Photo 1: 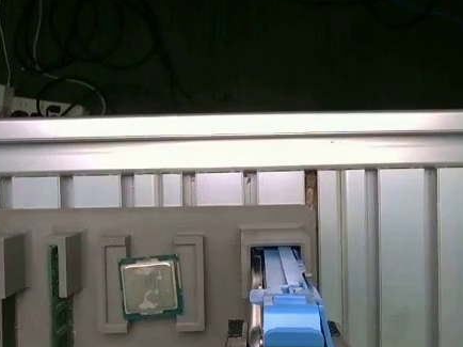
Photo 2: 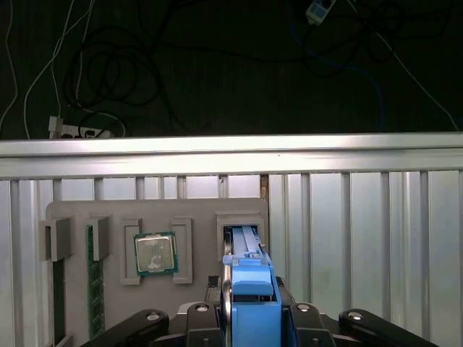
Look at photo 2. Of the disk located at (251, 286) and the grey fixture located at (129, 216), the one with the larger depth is the grey fixture.
